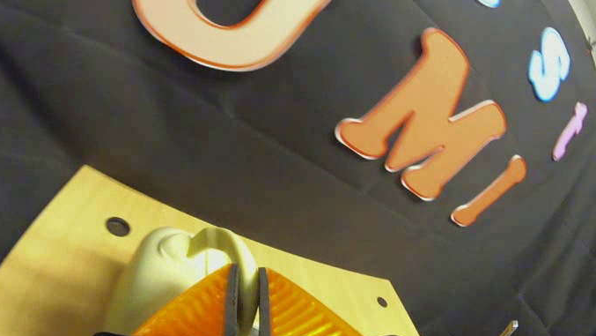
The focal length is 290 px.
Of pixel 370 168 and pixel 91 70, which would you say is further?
pixel 370 168

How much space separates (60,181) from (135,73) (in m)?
0.414

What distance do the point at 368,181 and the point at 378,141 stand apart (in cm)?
11.7

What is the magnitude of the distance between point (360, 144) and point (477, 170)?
339mm

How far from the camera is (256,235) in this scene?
28.52 inches

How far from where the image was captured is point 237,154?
55.1 cm

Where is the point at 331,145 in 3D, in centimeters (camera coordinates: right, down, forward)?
(6.7, -4.9, 55.4)

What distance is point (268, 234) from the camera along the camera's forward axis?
72.5cm

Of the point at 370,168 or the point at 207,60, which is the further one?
the point at 370,168

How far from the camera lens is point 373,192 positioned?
650mm

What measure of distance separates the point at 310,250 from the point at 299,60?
0.588 meters

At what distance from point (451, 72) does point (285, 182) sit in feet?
1.418

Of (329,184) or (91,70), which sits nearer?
(91,70)

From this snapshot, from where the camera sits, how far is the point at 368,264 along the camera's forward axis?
2.788 feet

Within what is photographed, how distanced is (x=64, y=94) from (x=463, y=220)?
1044 mm

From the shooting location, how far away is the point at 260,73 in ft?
1.442

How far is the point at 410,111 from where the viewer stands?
0.516 m

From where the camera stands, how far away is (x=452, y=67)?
0.457 meters

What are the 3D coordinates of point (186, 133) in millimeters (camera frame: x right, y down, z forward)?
(-213, -74, 503)

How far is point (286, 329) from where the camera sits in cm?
9.3

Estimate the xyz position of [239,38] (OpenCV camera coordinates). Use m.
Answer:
(-0.085, -0.230, 0.391)
